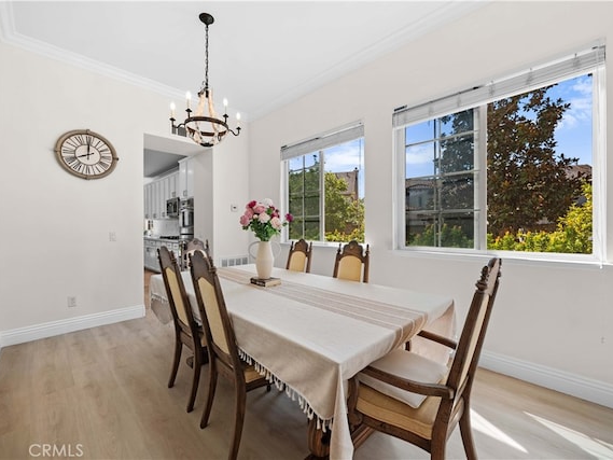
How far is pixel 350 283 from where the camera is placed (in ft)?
6.82

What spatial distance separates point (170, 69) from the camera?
320 centimetres

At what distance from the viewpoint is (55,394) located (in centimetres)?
188

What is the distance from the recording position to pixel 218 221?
426 centimetres

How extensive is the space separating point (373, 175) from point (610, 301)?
1.94m

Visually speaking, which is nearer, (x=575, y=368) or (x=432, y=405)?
(x=432, y=405)

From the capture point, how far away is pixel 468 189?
2436 mm

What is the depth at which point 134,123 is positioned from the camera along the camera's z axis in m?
3.40

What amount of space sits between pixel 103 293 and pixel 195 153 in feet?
7.59

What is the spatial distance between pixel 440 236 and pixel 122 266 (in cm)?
346

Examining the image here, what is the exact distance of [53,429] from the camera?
157 cm

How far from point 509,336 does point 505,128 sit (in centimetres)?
159

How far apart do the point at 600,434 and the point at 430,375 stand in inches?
46.0

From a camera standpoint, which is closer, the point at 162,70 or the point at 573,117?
the point at 573,117

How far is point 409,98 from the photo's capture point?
2.63 metres

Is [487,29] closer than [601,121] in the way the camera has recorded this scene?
No

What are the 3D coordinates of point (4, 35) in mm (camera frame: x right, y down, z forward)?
(-2672, -1729, 2534)

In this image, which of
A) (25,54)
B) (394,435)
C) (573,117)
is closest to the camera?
(394,435)

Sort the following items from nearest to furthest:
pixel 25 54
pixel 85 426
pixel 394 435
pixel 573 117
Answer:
1. pixel 394 435
2. pixel 85 426
3. pixel 573 117
4. pixel 25 54

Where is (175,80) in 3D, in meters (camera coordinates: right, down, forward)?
(-1.58, -1.80, 3.43)

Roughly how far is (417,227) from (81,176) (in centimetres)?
351

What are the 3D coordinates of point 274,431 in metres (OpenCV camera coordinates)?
(-0.18, 1.10, 1.56)

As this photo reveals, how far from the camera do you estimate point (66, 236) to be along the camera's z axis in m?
2.97
